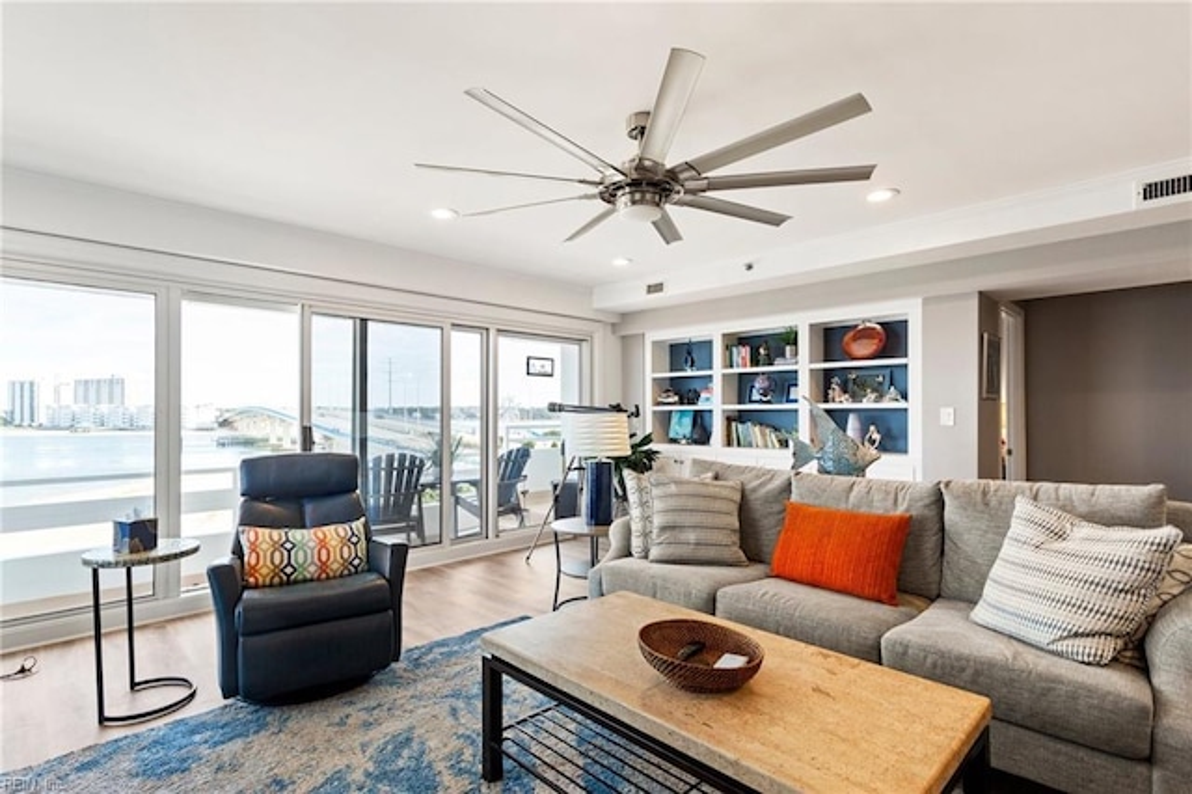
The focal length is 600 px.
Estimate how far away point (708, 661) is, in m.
1.789
